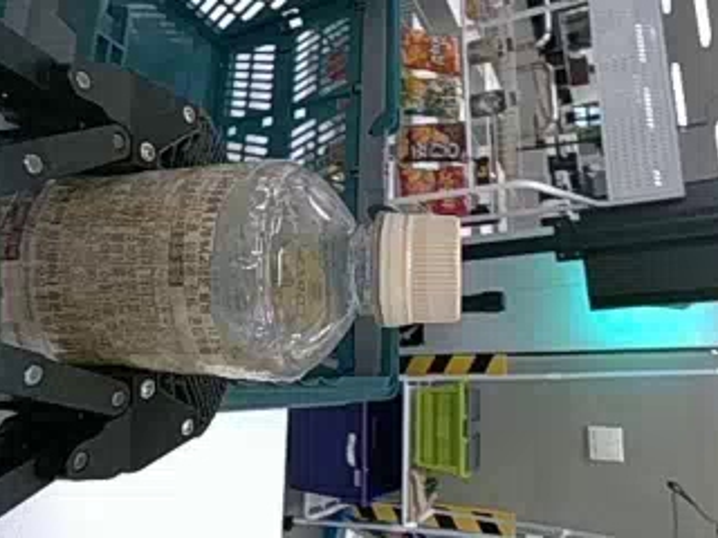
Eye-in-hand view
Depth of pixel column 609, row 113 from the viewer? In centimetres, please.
136.8 centimetres
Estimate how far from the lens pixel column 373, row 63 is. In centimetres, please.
50.5 centimetres
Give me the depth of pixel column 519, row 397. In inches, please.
77.9 inches
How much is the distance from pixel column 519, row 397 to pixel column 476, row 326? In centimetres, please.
36.2 centimetres
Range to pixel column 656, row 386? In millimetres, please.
1742 millimetres
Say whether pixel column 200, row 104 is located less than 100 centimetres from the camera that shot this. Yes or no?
yes
